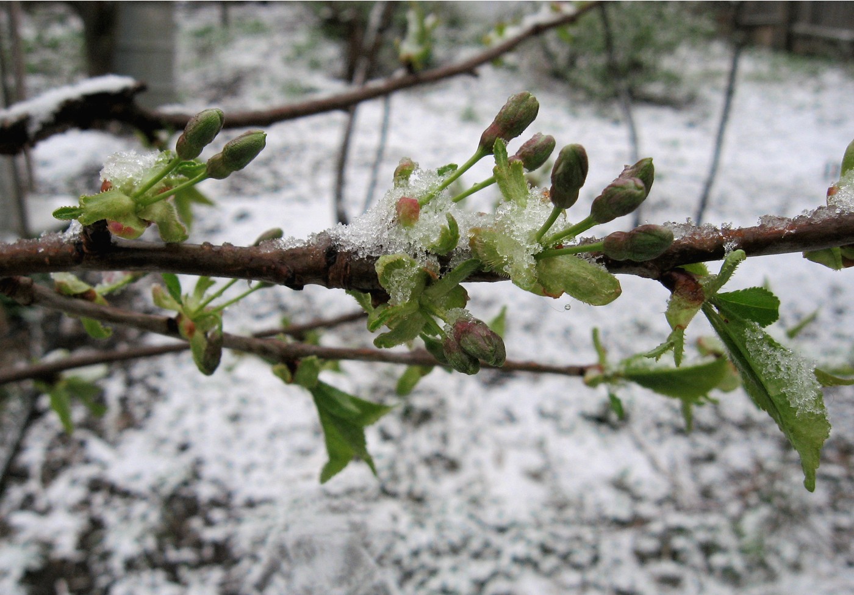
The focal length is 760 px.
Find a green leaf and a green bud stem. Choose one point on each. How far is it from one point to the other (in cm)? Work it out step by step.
Green leaf: pixel (778, 386), depth ≈ 12.3 cm
Green bud stem: pixel (172, 191), depth ≈ 12.9 cm
Difference in the image plane ≈ 10.5 cm
Depth difference = 12.9 - 12.3 = 0.6 cm
Straight-line distance = sqrt(difference in the image plane^2 + depth difference^2) = sqrt(10.5^2 + 0.6^2) = 10.5 cm
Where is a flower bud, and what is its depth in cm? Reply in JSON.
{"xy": [638, 243], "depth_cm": 11.3}
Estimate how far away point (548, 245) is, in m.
0.120
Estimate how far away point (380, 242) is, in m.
0.130
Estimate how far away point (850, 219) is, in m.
0.118
